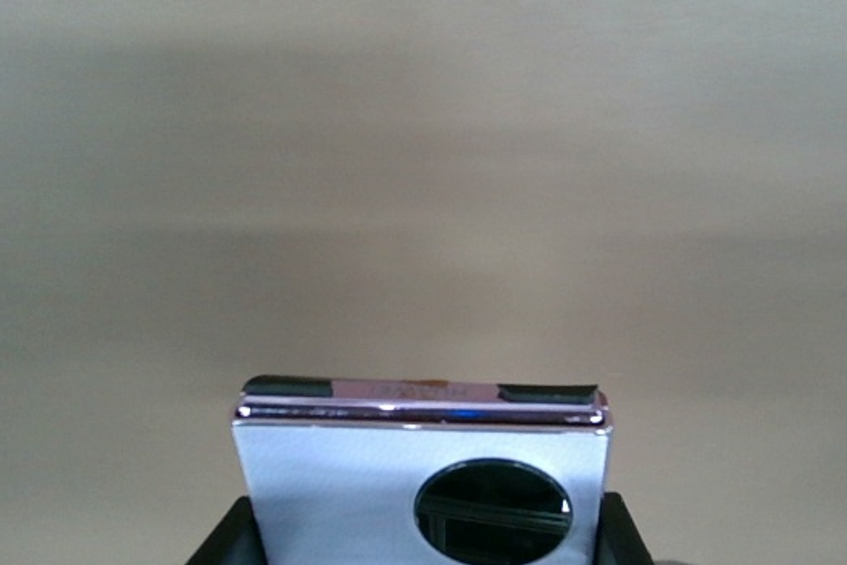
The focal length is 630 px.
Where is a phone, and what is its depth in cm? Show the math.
Position in the image: (428, 507)
Endpoints: (257, 515), (597, 525)
Apparent span = √((597 − 257)² + (525 − 515)²) = 340 px
Real span ≈ 7.1 cm
Depth = focal length × real span / apparent span = 630 × 7.1 / 340 = 13.2 cm
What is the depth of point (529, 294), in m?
0.307
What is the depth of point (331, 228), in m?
0.291
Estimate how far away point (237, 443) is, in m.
0.123
